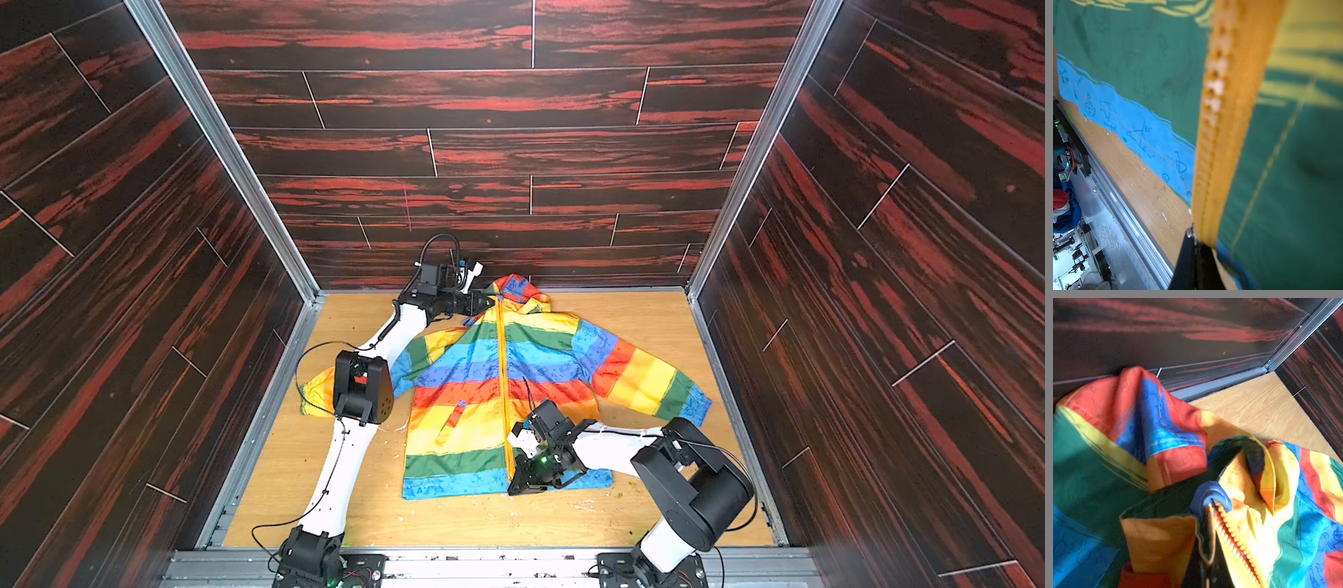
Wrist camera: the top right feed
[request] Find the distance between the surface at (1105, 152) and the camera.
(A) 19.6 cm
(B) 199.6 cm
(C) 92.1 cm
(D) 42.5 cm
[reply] (A) 19.6 cm
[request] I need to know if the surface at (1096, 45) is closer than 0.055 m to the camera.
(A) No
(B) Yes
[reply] (A) No
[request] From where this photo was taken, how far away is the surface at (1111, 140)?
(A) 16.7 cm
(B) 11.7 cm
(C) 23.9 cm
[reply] (A) 16.7 cm
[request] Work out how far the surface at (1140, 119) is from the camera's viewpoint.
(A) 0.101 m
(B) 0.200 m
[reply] (A) 0.101 m
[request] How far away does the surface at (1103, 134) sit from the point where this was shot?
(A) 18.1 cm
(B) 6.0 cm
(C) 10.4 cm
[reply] (A) 18.1 cm
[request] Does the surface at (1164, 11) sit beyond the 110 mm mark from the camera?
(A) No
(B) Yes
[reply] (A) No
